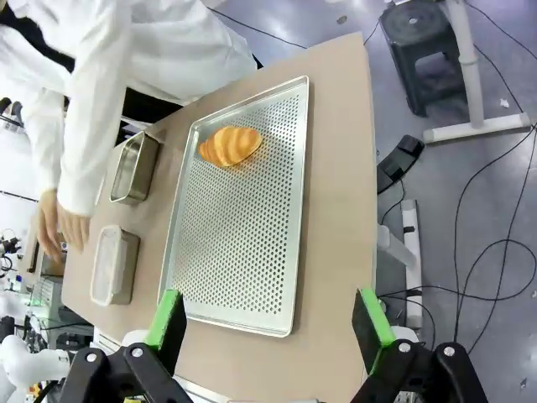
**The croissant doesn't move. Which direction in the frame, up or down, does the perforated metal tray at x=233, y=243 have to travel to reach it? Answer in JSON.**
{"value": "up"}

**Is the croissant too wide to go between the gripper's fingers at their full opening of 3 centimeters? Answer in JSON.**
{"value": true}

